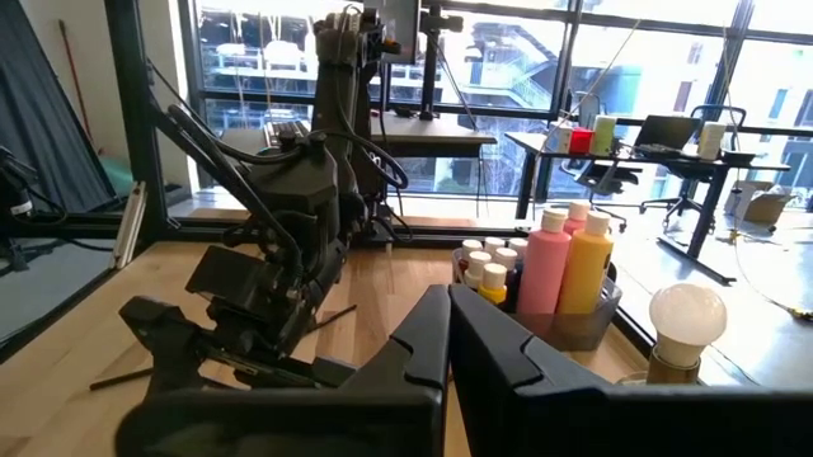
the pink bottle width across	47 mm
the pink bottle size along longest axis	129 mm
